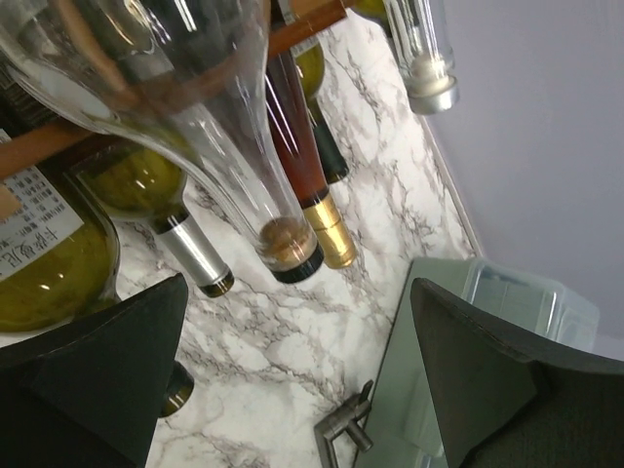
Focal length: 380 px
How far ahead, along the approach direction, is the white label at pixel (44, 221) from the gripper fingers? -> Approximately 20mm
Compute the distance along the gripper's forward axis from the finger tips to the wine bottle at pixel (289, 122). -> Approximately 132mm
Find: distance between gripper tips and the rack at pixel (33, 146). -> Approximately 101mm
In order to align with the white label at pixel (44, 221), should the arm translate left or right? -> Left
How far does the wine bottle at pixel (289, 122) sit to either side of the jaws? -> 10mm to the left
